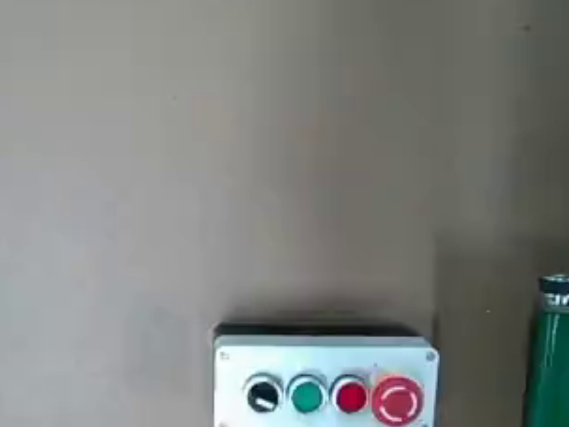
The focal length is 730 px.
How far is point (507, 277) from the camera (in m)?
0.607
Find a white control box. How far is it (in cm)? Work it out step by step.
Position in the image: (280, 384)
Edge pixels: (214, 384), (436, 386)
Span in pixels = √((436 - 214)² + (386 - 384)²) = 222 px
Real span ≈ 16.9 cm
Depth = focal length · real span / span in pixels = 730 · 16.9 / 222 = 55.6 cm
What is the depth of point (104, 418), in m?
0.637
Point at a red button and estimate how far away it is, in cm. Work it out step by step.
Position in the image: (399, 399)
Edge pixels: (372, 401), (423, 401)
Span in pixels = 423 - 372 = 51 px
Real span ≈ 3.8 cm
Depth = focal length · real span / span in pixels = 730 · 3.8 / 51 = 54.4 cm
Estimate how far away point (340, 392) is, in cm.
54.8
